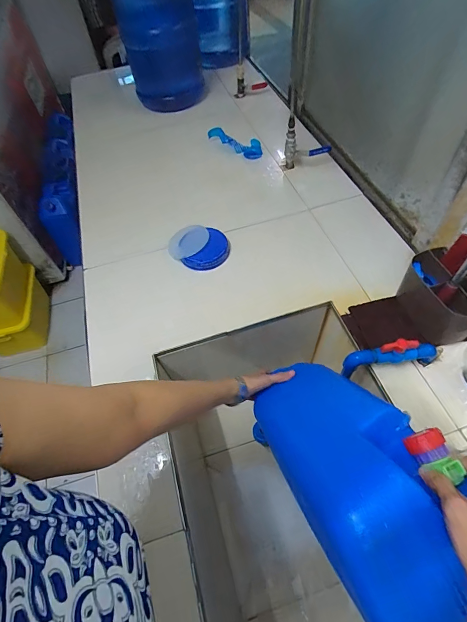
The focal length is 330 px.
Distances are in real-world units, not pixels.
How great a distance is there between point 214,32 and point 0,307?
1444 mm

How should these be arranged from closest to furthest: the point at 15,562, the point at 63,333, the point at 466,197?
the point at 15,562
the point at 466,197
the point at 63,333

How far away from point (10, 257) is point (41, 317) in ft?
1.681

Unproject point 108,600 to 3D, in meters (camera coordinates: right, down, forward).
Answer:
(-0.087, 0.201, 0.231)

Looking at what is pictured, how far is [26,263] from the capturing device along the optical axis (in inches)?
67.37

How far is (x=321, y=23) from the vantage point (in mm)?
1051

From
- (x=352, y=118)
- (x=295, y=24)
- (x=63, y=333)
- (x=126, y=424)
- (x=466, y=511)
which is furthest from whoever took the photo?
(x=63, y=333)

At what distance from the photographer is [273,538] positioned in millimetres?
818

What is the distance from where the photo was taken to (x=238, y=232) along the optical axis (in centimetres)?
87.6

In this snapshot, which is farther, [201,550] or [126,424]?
[201,550]

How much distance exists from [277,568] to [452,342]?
64.9 centimetres

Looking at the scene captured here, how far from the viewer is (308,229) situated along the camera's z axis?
816 mm

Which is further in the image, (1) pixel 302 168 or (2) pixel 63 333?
(2) pixel 63 333

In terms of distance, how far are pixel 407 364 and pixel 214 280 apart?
1.465ft

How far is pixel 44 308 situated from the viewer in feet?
6.106

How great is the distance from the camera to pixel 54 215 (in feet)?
5.478

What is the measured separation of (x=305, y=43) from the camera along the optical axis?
3.507 ft

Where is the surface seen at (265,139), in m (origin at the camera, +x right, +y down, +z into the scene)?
(0.139, -0.738, 1.433)

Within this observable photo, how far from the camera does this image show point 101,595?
22.9 cm

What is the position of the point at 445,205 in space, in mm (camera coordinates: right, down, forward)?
(423, -210, 665)

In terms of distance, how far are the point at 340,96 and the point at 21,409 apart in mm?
1439

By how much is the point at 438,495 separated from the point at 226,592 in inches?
27.27

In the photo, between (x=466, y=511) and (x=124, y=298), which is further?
(x=124, y=298)
